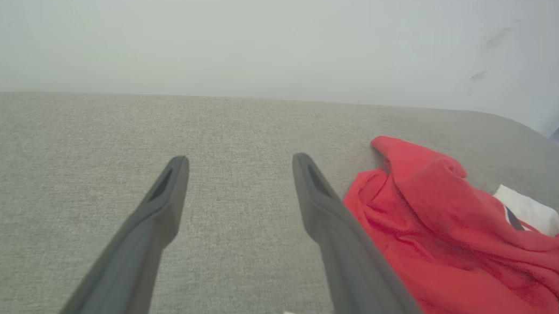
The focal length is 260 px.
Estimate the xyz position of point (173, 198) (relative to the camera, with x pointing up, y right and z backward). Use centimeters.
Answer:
(-1.3, -3.3, -7.9)

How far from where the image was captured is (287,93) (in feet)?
1.98

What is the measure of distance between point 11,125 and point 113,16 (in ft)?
0.89

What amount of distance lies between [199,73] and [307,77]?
238 millimetres

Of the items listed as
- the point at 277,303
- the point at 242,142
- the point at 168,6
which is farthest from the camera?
the point at 168,6

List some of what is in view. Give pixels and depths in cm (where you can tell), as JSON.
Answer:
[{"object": "pale wall", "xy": [233, 23], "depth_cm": 48.1}, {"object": "garment", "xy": [448, 238]}]

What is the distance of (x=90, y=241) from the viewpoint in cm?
17.9

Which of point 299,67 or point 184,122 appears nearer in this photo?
point 184,122

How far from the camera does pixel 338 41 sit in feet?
1.82

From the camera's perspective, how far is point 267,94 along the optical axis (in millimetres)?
595

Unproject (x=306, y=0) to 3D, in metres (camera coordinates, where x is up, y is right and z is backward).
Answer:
(0.297, 0.050, -0.486)

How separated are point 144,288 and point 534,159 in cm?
55.3

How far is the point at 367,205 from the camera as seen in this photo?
255mm

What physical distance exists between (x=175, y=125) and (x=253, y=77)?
297mm

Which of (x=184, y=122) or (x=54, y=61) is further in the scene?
(x=54, y=61)

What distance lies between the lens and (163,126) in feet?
0.99

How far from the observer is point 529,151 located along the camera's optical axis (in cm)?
43.9

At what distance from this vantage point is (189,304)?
0.17 metres
